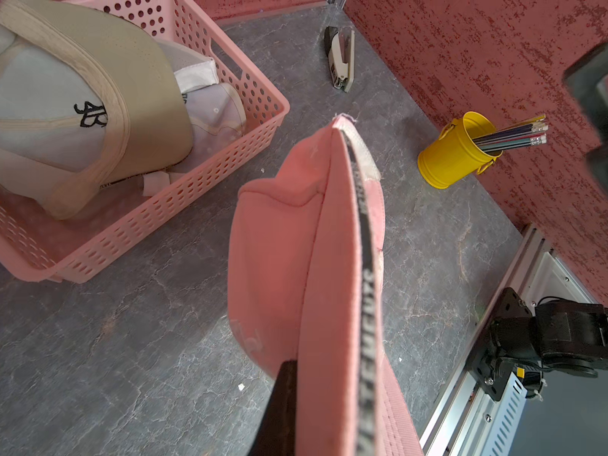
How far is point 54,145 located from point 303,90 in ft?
1.30

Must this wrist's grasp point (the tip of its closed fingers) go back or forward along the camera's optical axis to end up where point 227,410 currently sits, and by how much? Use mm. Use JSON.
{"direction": "forward", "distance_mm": 199}

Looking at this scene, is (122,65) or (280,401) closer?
(280,401)

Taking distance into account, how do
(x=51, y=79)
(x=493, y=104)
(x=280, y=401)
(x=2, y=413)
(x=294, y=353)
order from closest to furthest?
(x=280, y=401)
(x=294, y=353)
(x=2, y=413)
(x=51, y=79)
(x=493, y=104)

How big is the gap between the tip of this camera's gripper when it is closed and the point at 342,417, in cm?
4.9

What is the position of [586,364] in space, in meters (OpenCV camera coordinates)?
(0.375, 0.170, 0.340)

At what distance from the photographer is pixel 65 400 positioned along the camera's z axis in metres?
0.25

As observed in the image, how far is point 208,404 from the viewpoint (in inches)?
11.44

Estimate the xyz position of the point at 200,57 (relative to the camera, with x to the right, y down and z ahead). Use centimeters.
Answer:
(-14.7, -22.7, 36.3)

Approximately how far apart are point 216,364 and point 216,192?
21.4 cm

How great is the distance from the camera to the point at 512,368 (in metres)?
0.44

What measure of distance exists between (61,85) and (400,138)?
1.853 feet

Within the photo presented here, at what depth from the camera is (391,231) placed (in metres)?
0.47

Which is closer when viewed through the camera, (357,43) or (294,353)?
(294,353)

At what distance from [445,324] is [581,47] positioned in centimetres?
50.3

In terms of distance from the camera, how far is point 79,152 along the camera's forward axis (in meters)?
0.31

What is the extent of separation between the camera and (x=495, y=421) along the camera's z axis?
1.335 feet

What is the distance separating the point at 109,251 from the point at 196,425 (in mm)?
201

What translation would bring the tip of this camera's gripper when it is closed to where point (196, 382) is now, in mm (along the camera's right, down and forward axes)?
(-122, 115, 198)

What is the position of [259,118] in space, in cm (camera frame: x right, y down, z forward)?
(-7.2, -16.6, 41.5)

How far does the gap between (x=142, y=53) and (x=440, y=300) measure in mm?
567

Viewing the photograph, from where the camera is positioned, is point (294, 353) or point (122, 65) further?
point (122, 65)

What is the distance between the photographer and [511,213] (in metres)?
0.65

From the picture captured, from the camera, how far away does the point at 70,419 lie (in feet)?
0.82

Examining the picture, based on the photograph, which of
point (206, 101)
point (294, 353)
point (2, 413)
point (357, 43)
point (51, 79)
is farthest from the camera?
point (357, 43)

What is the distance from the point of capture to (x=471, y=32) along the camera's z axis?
1.738ft

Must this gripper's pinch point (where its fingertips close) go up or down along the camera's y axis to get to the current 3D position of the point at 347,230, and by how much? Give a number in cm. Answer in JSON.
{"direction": "up", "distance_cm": 4.9}
